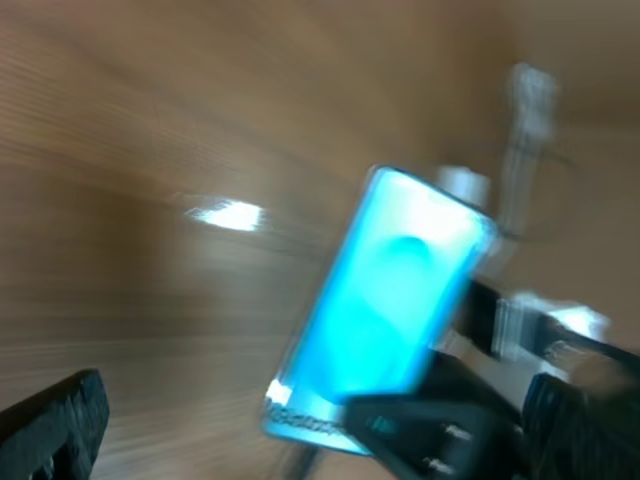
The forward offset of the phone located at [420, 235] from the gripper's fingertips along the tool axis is 117 millimetres.
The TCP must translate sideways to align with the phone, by 48 millimetres to the right.
